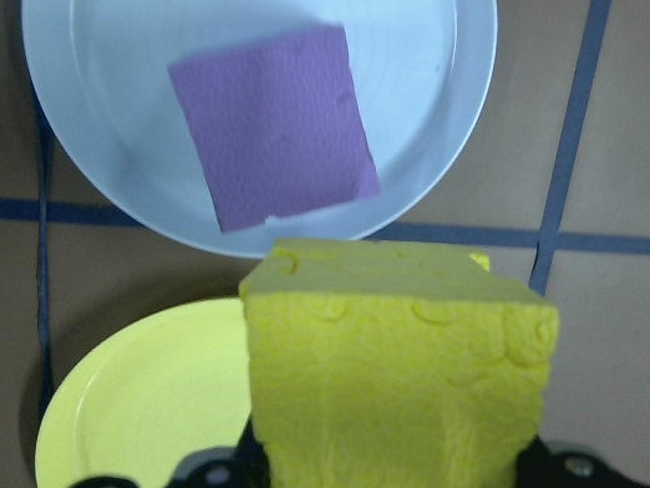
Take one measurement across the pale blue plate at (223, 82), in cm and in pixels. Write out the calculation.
Actual span ~ 20.4 cm
Edge pixels: (32, 82), (489, 82)
Apparent span = 489 - 32 = 457 px
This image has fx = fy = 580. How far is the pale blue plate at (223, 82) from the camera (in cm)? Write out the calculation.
Depth = focal length * actual span / apparent span = 580 * 20.4 / 457 = 25.9 cm
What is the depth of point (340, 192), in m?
0.283
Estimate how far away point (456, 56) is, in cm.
27.7
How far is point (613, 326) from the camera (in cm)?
33.9
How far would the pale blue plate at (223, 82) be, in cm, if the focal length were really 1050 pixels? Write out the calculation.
Depth = focal length * actual span / apparent span = 1050 * 20.4 / 457 = 46.9 cm
